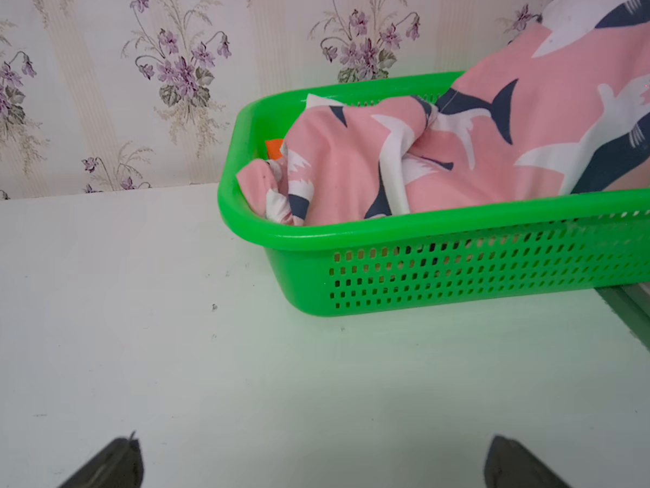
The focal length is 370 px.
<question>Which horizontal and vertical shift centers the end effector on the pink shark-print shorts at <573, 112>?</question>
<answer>Right 172 mm, up 57 mm</answer>
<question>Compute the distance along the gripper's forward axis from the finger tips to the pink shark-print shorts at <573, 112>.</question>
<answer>186 mm</answer>
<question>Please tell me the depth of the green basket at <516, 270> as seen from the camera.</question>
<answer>252 mm</answer>
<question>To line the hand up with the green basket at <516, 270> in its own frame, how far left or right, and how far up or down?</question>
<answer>Right 145 mm, down 36 mm</answer>
